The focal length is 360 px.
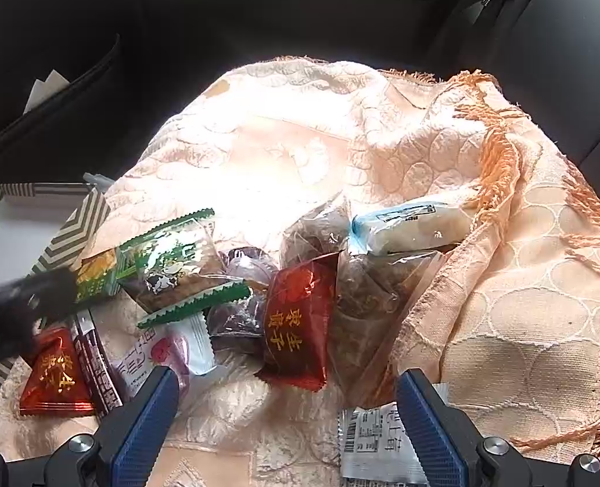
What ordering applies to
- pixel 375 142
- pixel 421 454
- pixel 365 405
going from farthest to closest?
pixel 375 142 → pixel 365 405 → pixel 421 454

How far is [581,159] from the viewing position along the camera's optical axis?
228 mm

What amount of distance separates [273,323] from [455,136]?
0.23 meters

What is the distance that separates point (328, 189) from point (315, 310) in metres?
0.23

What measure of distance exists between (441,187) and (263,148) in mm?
204

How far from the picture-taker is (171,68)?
0.71 metres

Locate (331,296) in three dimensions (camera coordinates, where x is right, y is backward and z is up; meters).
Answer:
(0.017, -0.187, -0.028)

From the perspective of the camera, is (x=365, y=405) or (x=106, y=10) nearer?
(x=365, y=405)

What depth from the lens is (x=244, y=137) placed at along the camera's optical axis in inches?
16.00

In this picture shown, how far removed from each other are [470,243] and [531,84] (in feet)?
1.04

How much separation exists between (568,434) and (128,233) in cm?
32.7

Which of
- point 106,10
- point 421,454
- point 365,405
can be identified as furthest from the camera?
point 106,10

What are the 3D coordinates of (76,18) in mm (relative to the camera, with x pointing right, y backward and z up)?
(-357, -417, 388)

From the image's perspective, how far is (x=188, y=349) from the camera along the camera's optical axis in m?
0.17

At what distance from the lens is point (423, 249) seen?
0.628 ft

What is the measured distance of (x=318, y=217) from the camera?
22.3 centimetres

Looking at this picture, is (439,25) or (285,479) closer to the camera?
(285,479)

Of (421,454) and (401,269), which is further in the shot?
(401,269)

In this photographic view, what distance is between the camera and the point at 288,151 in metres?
0.41

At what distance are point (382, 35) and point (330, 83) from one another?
19.4 centimetres

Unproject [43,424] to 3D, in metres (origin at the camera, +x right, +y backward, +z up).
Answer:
(-0.165, -0.163, -0.111)

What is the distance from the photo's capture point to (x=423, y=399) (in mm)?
96

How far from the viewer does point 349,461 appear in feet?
0.49
